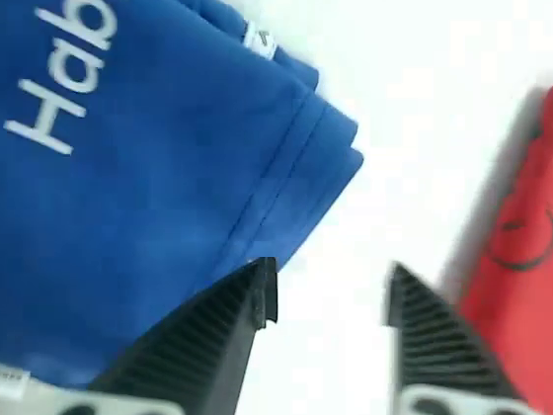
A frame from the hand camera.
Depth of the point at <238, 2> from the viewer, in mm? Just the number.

140

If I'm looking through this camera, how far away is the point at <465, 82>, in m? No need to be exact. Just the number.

0.14

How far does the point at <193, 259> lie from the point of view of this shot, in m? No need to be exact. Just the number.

0.15

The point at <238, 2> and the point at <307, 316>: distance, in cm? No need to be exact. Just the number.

11

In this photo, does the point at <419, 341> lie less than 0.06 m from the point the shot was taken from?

No

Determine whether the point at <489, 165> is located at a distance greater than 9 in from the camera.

No

